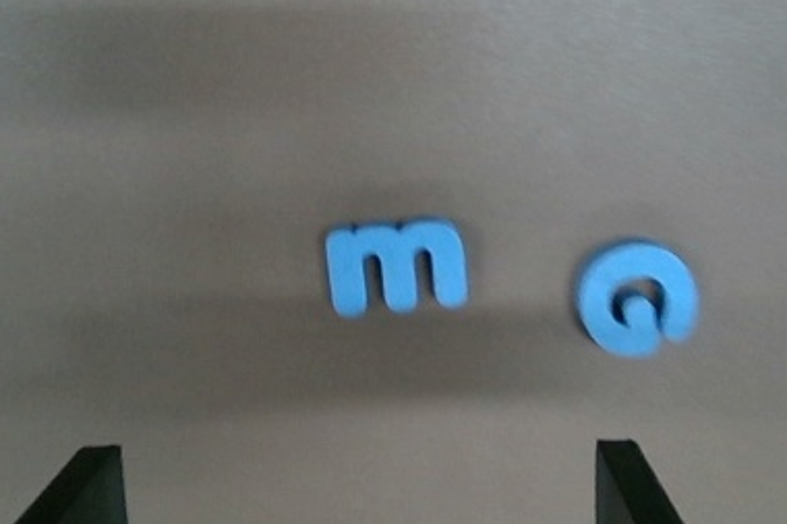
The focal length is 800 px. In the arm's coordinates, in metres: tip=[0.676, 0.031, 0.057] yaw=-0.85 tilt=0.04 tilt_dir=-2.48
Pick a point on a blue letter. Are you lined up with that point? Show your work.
Blue letter: at (396, 245)
Going straight down, the gripper lands at: (372, 346)
Gap right in the picture ≈ 0.007 m
Gap up in the picture ≈ 0.031 m
Picture right, in the arm's axes = (cos(yaw), sin(yaw)) = (cos(-0.85), sin(-0.85)) = (0.660, -0.751)
Picture up, in the arm's axes = (-sin(yaw), cos(yaw)) = (0.751, 0.660)
Move = gap right * picture right + gap up * picture up = 0.007 * (0.660, -0.751) + 0.031 * (0.751, 0.660) = (0.028, 0.015) m
Target = tip + move = (0.676, 0.031) + (0.028, 0.015) = (0.704, 0.046) m
Length of the move = sqrt(0.028^2 + 0.015^2) = 0.032 m
Lined up (within 0.02 m)? 0.032 >= 0.02, so no
